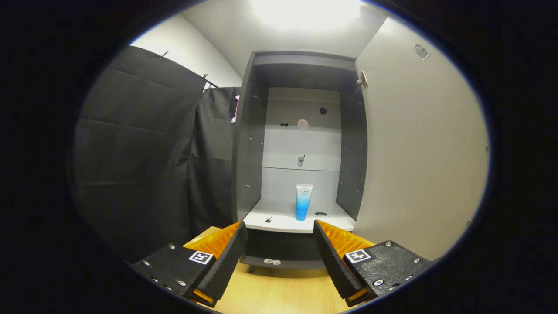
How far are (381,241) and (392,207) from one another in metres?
0.10

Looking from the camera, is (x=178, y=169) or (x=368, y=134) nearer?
(x=368, y=134)

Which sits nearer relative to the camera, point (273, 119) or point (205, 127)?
point (273, 119)

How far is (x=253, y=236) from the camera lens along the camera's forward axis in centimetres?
57.2

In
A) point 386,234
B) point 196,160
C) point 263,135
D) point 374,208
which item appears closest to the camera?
point 386,234

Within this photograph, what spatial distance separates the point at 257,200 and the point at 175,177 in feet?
1.99

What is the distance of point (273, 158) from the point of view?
631mm

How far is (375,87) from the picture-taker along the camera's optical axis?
27.8 cm

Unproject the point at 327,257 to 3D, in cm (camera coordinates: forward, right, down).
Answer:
(8.6, 3.5, 8.7)

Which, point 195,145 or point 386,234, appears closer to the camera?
point 386,234

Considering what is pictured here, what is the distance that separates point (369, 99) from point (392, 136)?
168 millimetres

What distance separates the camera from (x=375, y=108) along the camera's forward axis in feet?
0.99

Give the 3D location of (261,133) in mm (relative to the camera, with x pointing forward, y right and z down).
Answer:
(580, -89, -141)

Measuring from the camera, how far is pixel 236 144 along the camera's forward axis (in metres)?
0.35

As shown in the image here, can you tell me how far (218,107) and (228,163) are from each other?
472 mm

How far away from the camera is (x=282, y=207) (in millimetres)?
538

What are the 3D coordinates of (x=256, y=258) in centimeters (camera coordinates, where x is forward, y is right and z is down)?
(43.0, -10.3, 42.6)

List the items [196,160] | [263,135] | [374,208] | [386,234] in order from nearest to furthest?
[386,234] < [374,208] < [263,135] < [196,160]

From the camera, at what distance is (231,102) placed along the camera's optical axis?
894 millimetres

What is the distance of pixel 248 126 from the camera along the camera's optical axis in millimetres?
415

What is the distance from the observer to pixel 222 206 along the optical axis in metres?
0.81

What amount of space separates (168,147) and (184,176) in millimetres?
244

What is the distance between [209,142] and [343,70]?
0.87m
